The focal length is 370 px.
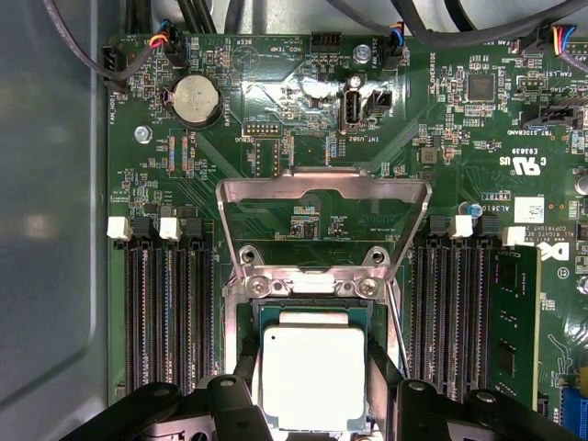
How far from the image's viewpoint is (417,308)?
0.157 meters

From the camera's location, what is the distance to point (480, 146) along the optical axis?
0.157 m

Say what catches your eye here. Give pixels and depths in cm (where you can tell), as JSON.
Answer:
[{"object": "motherboard", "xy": [277, 119], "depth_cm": 15.7}, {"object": "memory stick", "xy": [515, 322], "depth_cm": 13.7}, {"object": "cpu cover", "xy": [322, 187]}]

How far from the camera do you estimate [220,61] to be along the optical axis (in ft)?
0.515

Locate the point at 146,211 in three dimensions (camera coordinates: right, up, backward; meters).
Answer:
(-0.064, 0.007, -0.159)

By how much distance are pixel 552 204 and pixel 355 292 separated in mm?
95

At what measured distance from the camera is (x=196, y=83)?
15.1cm

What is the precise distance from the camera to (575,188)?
0.158 metres

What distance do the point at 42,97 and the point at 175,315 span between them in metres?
0.096

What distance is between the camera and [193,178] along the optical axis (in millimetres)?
158

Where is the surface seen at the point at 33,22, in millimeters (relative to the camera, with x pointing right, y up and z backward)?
(-83, 66, -116)

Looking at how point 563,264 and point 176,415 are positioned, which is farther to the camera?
point 563,264

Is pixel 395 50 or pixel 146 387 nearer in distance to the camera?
pixel 146 387

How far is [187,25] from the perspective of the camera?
0.551ft

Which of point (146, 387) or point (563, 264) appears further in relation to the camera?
point (563, 264)

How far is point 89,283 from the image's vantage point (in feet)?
0.492

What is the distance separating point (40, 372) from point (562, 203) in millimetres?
215

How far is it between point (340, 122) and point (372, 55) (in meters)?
0.032
